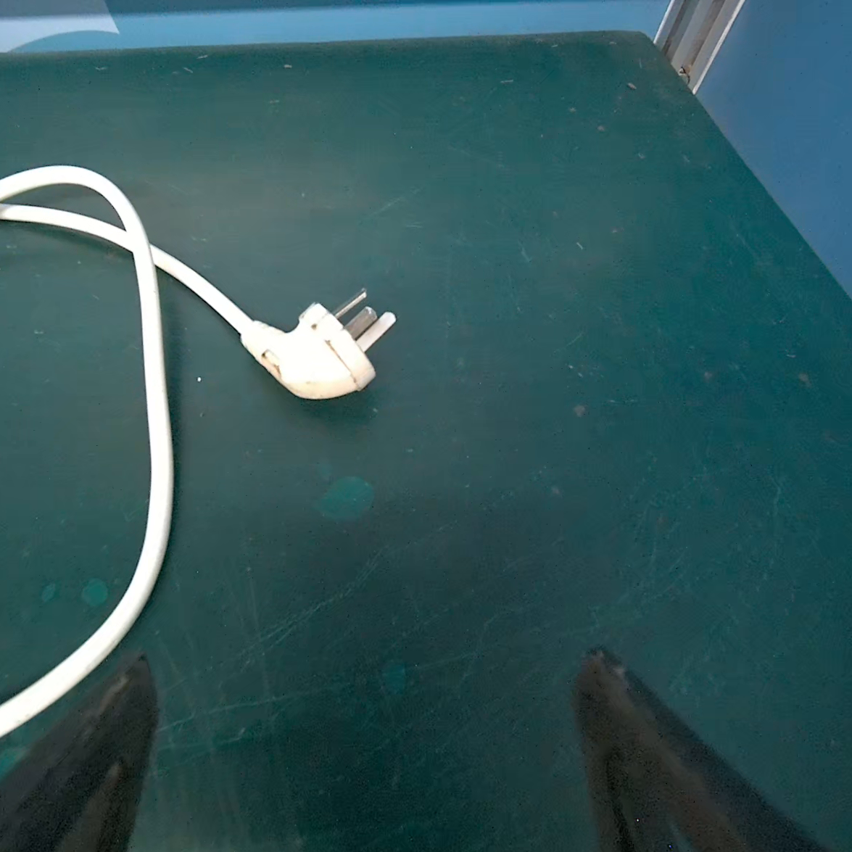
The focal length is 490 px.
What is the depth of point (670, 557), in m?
0.17
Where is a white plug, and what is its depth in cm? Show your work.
Position in the image: (314, 357)
Opposite edges: (265, 368), (384, 332)
Apparent span = sqrt((384 - 265)**2 + (368 - 332)**2) = 124 px
True span ~ 4.7 cm
Depth = focal length * true span / apparent span = 490 * 4.7 / 124 = 18.6 cm
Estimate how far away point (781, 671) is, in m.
0.15
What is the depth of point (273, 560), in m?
0.17
